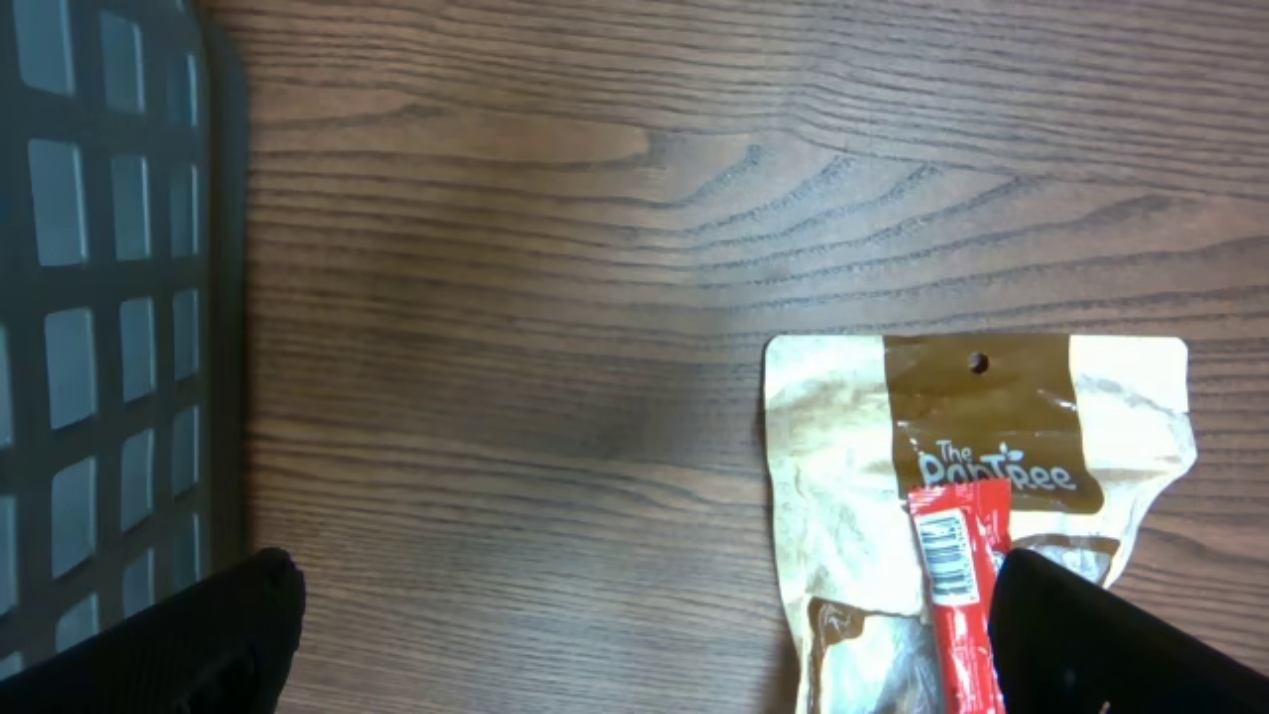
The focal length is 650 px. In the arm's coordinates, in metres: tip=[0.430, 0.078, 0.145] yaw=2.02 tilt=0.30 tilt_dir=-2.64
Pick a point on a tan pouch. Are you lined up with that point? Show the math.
Tan pouch: at (1051, 413)
Spot straight below the gripper: (637, 383)
Gap right in the image ~ 0.154 m
Gap up in the image ~ -0.008 m
Image right, in the arm's axes = (cos(yaw), sin(yaw)) = (cos(2.02), sin(2.02)) = (-0.434, 0.901)
Image up, in the arm's axes = (-sin(yaw), cos(yaw)) = (-0.901, -0.434)
Move = gap right * image right + gap up * image up = 0.154 * (-0.434, 0.901) + (-0.008) * (-0.901, -0.434) = (-0.060, 0.142) m
New position = tip + move = (0.430, 0.078) + (-0.060, 0.142) = (0.370, 0.220) m
Distance to move = sqrt((-0.060)**2 + 0.142**2) = 0.154 m
Lined up (within 0.02 m)? 0.154 >= 0.02, so no
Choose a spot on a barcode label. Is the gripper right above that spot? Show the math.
Barcode label: at (940, 526)
Spot straight below the gripper: (637, 383)
Gap right in the image ~ 0.106 m
Gap up in the image ~ -0.043 m
Image right, in the arm's axes = (cos(yaw), sin(yaw)) = (cos(2.02), sin(2.02)) = (-0.434, 0.901)
Image up, in the arm's axes = (-sin(yaw), cos(yaw)) = (-0.901, -0.434)
Move = gap right * image right + gap up * image up = 0.106 * (-0.434, 0.901) + (-0.043) * (-0.901, -0.434) = (-0.007, 0.114) m
New position = tip + move = (0.430, 0.078) + (-0.007, 0.114) = (0.423, 0.192) m
Distance to move = sqrt((-0.007)**2 + 0.114**2) = 0.114 m
Lined up (within 0.02 m)? 0.114 >= 0.02, so no
